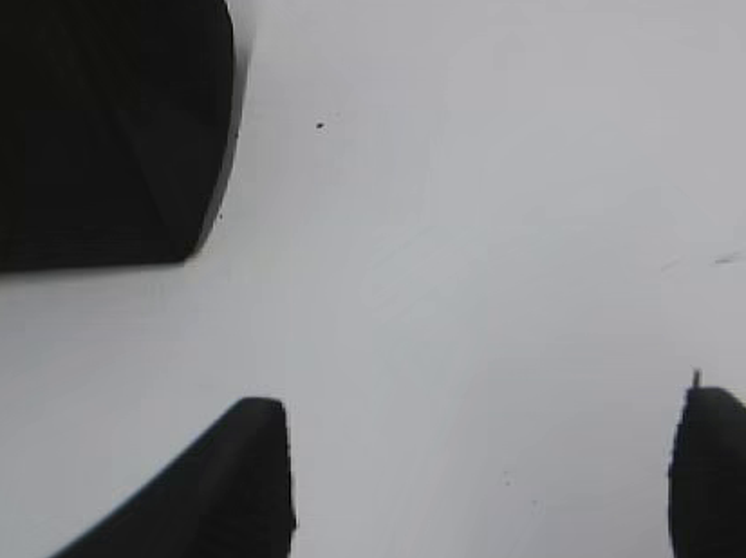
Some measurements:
What move do the gripper fingers need, in their own frame, to reach the bag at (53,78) (centimetres)? Leave out the unit. Use signs: + is right and down and forward. -> -15.6, -0.4, +23.9
